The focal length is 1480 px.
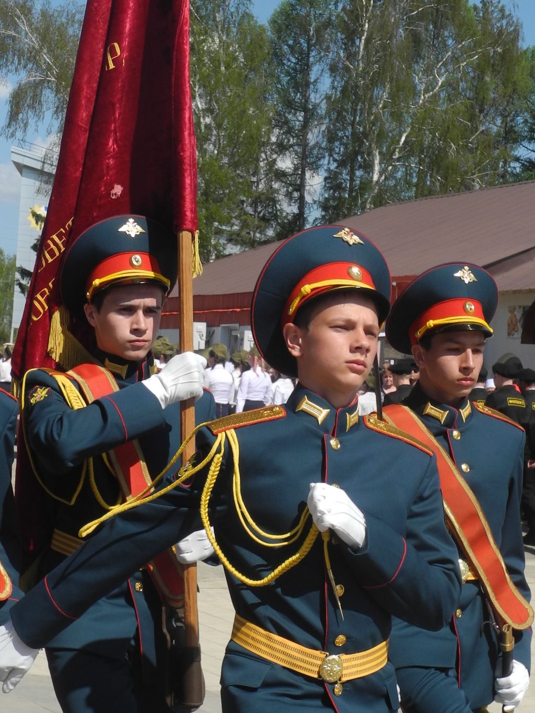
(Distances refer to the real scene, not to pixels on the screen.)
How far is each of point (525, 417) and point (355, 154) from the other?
102ft

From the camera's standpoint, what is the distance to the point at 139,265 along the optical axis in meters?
3.83

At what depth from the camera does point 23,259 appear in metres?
44.7

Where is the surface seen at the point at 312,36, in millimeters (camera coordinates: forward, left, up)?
(47760, -1433, 10295)

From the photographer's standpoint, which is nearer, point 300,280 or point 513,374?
point 300,280

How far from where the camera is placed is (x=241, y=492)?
3.12m

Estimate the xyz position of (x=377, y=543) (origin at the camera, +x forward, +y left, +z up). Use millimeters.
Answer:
(3056, -225, -384)

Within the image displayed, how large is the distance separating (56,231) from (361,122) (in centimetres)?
4109

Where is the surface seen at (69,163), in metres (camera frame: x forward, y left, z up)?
(4.42, 0.60, 0.58)

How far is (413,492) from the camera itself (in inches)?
128

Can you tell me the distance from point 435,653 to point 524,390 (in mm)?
12838

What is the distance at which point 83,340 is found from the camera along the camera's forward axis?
4.09 meters

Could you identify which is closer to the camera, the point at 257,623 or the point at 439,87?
the point at 257,623

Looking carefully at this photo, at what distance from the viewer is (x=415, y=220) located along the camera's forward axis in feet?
117

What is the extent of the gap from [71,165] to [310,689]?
199cm

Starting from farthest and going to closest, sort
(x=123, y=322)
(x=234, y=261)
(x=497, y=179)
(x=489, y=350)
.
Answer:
(x=497, y=179) → (x=234, y=261) → (x=489, y=350) → (x=123, y=322)

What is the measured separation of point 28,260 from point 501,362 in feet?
93.6

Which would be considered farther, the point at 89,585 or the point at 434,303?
the point at 434,303

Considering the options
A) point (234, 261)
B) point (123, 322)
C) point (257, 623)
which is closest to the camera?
point (257, 623)

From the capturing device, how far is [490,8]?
154ft

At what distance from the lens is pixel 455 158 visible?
4409 cm

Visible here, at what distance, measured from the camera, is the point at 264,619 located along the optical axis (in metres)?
3.09

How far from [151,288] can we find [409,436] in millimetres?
895
